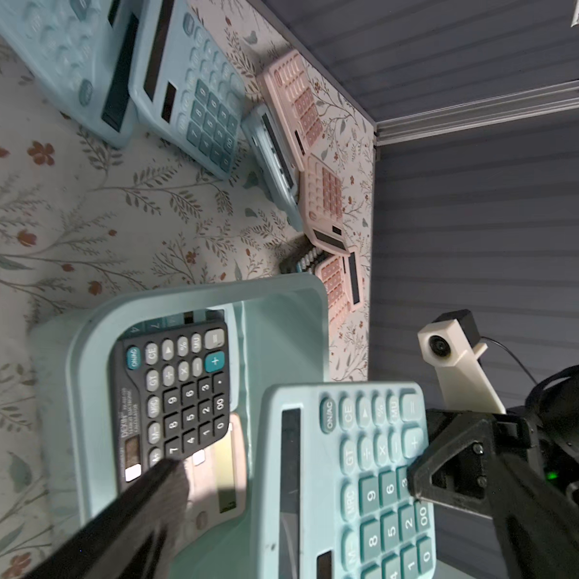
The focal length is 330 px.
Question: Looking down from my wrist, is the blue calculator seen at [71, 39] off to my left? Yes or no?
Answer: Yes.

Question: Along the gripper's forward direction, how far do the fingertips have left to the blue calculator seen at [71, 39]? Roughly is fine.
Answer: 0.20 m.

